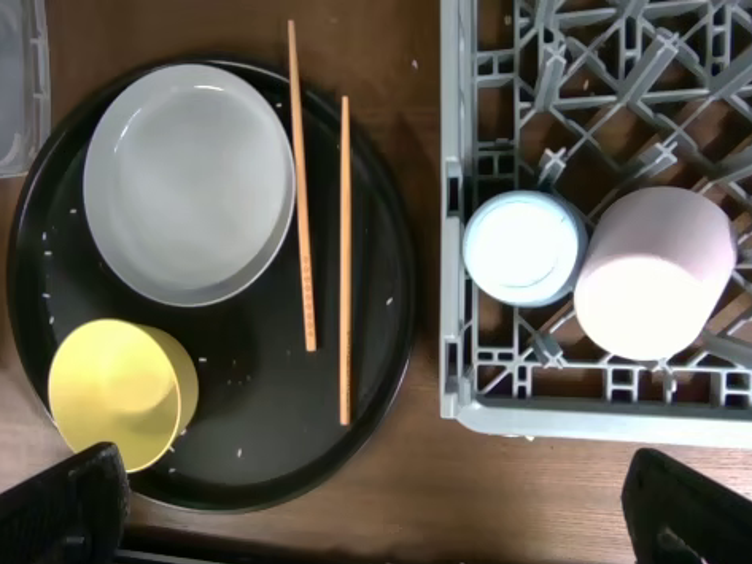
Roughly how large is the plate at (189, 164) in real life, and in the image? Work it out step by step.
Real span ≈ 18.9 cm
Opposite edges: (174, 65), (204, 303)
Span in pixels = √((204 − 174)² + (303 − 65)²) = 240 px
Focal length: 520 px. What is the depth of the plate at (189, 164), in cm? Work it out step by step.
Depth = focal length × real span / span in pixels = 520 × 18.9 / 240 = 41.0 cm
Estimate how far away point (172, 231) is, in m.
0.43
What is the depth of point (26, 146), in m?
0.45
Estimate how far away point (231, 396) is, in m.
0.42
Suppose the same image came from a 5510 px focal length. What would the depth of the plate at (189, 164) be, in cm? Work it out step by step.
Depth = focal length × real span / span in pixels = 5510 × 18.9 / 240 = 433.9 cm
